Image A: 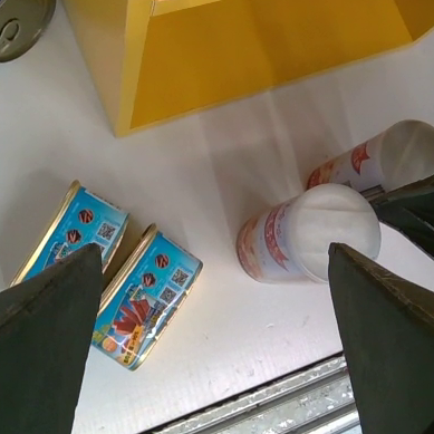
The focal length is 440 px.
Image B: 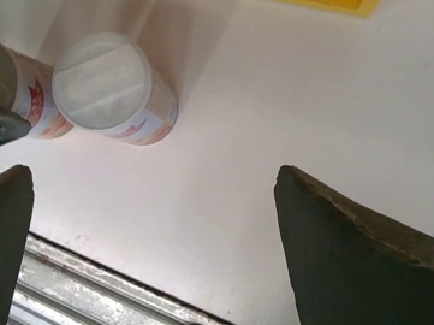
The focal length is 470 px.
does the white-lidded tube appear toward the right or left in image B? Left
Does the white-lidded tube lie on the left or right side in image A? Right
